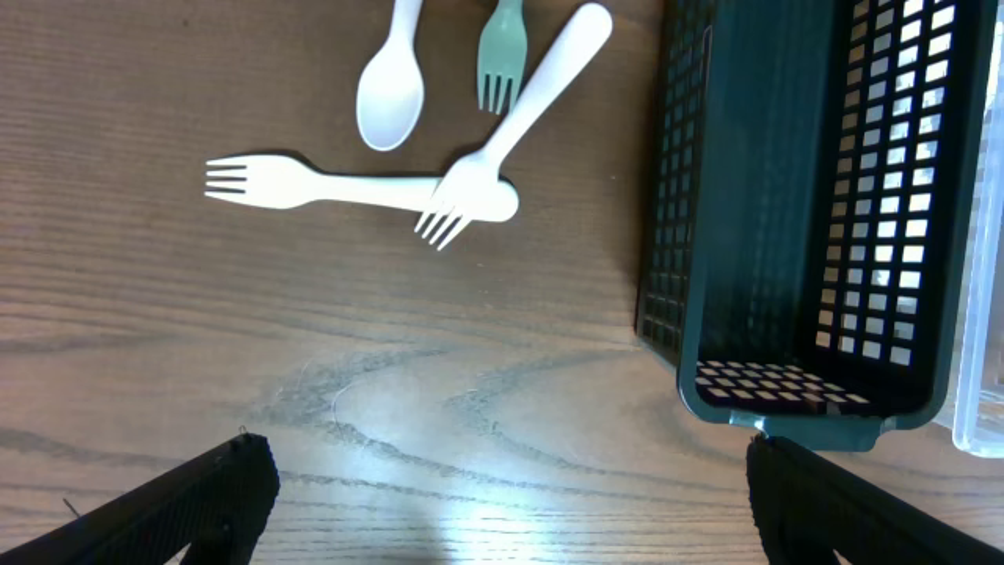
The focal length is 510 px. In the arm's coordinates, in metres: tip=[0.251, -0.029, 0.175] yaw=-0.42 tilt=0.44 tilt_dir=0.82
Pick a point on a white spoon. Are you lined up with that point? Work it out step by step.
White spoon: at (392, 87)
Going straight down, the gripper lands at: (450, 330)
Gap right in the image ≈ -0.031 m
Gap up in the image ≈ 0.126 m
Image right, in the arm's axes = (cos(yaw), sin(yaw)) = (cos(-0.42), sin(-0.42)) = (0.913, -0.408)
Image up, in the arm's axes = (-sin(yaw), cos(yaw)) = (0.408, 0.913)
Move = gap right * image right + gap up * image up = -0.031 * (0.913, -0.408) + 0.126 * (0.408, 0.913) = (0.023, 0.128) m
Goal = tip + move = (0.251, -0.029) + (0.023, 0.128) = (0.274, 0.099) m
Distance to move = sqrt(0.023^2 + 0.128^2) = 0.130 m
Lined up (within 0.02 m)? 0.130 >= 0.02, so no
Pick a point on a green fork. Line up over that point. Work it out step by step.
Green fork: at (504, 36)
Going straight down, the gripper lands at: (450, 330)
Gap right in the image ≈ 0.026 m
Gap up in the image ≈ 0.157 m
Image right, in the arm's axes = (cos(yaw), sin(yaw)) = (cos(-0.42), sin(-0.42)) = (0.913, -0.408)
Image up, in the arm's axes = (-sin(yaw), cos(yaw)) = (0.408, 0.913)
Move = gap right * image right + gap up * image up = 0.026 * (0.913, -0.408) + 0.157 * (0.408, 0.913) = (0.088, 0.133) m
Goal = tip + move = (0.251, -0.029) + (0.088, 0.133) = (0.339, 0.104) m
Distance to move = sqrt(0.088^2 + 0.133^2) = 0.159 m
Lined up already (within 0.02 m)? 0.159 >= 0.02, so no
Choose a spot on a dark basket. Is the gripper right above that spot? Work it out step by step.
Dark basket: at (818, 142)
Going straight down, the gripper lands at: (450, 330)
Gap right in the image ≈ 0.215 m
Gap up in the image ≈ 0.112 m
Image right, in the arm's axes = (cos(yaw), sin(yaw)) = (cos(-0.42), sin(-0.42)) = (0.913, -0.408)
Image up, in the arm's axes = (-sin(yaw), cos(yaw)) = (0.408, 0.913)
Move = gap right * image right + gap up * image up = 0.215 * (0.913, -0.408) + 0.112 * (0.408, 0.913) = (0.242, 0.015) m
Goal = tip + move = (0.251, -0.029) + (0.242, 0.015) = (0.493, -0.014) m
Distance to move = sqrt(0.242^2 + 0.015^2) = 0.242 m
Lined up (within 0.02 m)? 0.242 >= 0.02, so no
